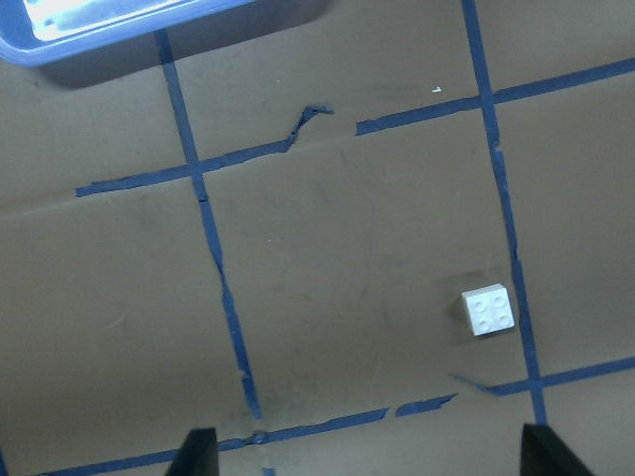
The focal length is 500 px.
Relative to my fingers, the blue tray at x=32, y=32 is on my left.
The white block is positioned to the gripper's right.
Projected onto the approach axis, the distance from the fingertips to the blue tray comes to 25 cm.
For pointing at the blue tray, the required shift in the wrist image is up.
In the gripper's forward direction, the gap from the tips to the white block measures 23 cm.
